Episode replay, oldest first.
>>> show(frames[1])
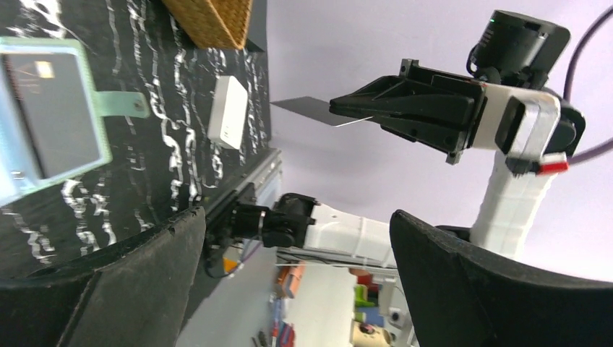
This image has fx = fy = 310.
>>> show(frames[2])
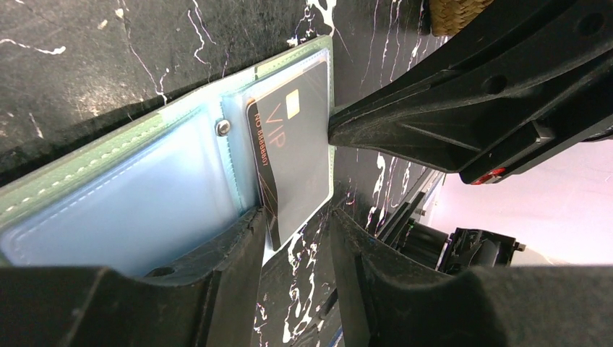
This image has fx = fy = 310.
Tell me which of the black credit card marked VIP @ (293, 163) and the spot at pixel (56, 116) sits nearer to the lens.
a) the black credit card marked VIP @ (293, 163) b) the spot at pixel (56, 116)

b

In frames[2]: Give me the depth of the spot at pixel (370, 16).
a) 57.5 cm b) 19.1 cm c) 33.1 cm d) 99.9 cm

b

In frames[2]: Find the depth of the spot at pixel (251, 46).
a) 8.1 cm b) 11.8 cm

b

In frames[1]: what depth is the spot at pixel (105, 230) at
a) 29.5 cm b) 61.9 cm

a

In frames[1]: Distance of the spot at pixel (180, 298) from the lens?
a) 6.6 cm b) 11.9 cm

b

